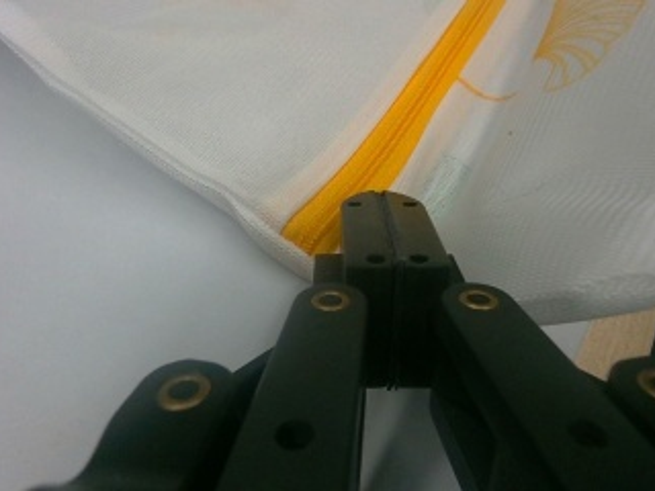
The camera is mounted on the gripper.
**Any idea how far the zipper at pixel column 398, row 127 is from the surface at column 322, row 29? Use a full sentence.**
The distance separating the zipper at pixel column 398, row 127 and the surface at column 322, row 29 is roughly 55 millimeters.

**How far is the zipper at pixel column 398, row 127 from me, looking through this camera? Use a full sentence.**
The distance from the camera to the zipper at pixel column 398, row 127 is 118 millimeters.

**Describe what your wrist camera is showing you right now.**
My black gripper is in the foreground with its fingers together, right by the end of a yellow-orange zipper. The zipper runs along a white mesh-like fabric item with an orange printed design, which lies on a pale, smooth surface. A bit of light brown, wood-like surface shows at the right edge.

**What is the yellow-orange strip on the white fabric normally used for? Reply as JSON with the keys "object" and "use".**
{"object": "zipper", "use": "opening and closing the fabric item"}

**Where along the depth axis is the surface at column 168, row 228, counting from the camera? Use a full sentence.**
The estimated depth of the surface at column 168, row 228 from the camera is 120 millimeters.

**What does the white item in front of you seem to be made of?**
It seems to be made of a thin, mesh-like fabric.

